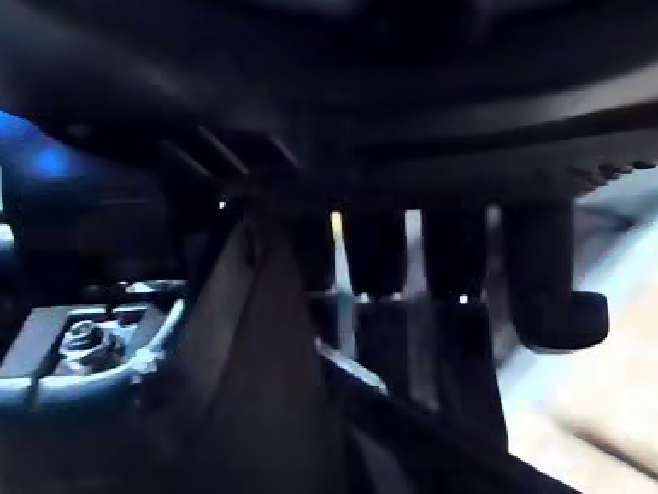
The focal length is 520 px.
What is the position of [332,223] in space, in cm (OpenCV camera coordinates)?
(0.1, -0.6, 12.8)

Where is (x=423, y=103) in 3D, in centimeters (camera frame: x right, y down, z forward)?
(1.1, -1.6, 5.8)

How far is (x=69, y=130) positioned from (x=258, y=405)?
3.9 centimetres

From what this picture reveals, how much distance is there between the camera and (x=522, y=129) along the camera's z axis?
0.061 meters

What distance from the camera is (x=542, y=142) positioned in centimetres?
6.3

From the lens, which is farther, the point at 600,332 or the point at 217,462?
the point at 600,332

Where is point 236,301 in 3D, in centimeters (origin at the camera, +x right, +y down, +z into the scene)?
(-1.1, 0.7, 6.3)

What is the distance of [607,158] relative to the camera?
66mm

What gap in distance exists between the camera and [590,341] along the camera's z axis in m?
0.103

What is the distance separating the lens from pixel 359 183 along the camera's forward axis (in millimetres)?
68

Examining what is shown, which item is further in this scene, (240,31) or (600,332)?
(600,332)

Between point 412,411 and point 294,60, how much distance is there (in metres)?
0.048

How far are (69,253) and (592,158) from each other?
0.223ft

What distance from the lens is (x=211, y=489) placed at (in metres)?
0.058

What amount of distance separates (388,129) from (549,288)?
0.064 meters

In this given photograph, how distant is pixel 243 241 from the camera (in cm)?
6.5

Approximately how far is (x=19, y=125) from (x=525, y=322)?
9.6 centimetres

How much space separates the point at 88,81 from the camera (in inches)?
2.29

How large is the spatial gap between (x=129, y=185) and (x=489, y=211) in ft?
0.253

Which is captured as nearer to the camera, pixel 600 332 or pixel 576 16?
pixel 576 16

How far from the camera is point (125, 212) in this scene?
0.066m
